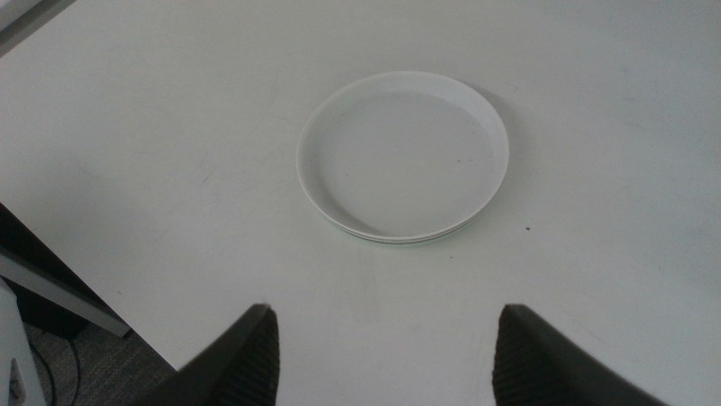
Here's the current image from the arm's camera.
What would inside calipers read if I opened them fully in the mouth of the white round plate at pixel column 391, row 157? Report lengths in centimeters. 18
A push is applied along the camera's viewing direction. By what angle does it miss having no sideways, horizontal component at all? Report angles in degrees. 30
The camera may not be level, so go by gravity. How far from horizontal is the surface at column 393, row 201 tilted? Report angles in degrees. 1
